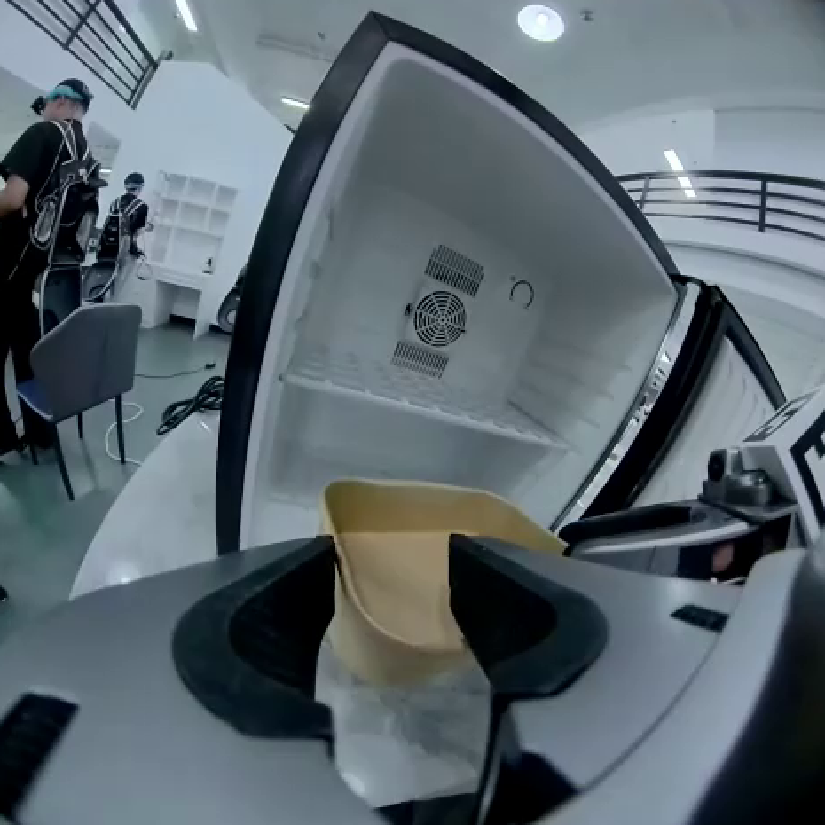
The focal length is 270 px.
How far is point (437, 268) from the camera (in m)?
0.35
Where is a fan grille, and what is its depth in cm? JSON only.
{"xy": [440, 314], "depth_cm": 36.2}
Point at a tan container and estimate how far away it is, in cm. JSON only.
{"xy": [389, 600], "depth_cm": 11.8}
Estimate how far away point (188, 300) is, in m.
2.82
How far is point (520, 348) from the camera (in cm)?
43.0
